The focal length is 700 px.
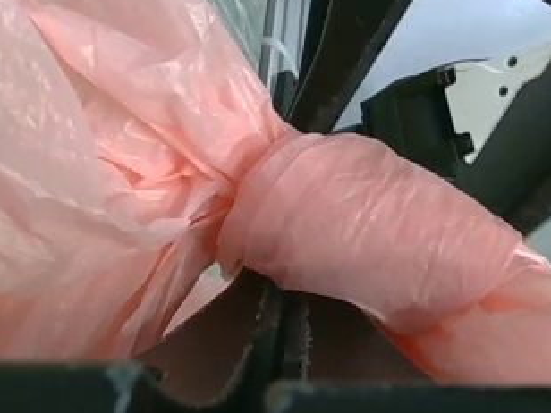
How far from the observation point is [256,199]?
0.323ft

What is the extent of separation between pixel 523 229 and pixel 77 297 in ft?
0.243

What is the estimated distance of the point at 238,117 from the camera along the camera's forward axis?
0.338 ft

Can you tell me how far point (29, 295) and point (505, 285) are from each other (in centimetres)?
6.4

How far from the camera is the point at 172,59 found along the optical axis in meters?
0.101

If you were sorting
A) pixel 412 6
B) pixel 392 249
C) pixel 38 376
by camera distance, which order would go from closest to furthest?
pixel 38 376
pixel 392 249
pixel 412 6

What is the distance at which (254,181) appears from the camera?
0.325 ft

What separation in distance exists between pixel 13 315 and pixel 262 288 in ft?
0.116

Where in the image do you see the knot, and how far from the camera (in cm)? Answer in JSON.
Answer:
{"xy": [355, 233], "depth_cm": 9.5}

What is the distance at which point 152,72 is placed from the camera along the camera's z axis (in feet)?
0.325

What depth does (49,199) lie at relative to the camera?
0.095m

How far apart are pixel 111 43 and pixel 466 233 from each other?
56 millimetres

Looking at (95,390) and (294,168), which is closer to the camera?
(95,390)

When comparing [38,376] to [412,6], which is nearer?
[38,376]

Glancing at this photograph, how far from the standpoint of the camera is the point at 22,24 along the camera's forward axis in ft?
0.310

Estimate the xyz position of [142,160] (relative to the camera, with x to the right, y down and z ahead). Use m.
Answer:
(-0.019, -0.007, 0.102)

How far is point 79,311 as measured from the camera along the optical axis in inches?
3.91

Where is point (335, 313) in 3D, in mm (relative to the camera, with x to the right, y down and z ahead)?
(9, 15, 100)
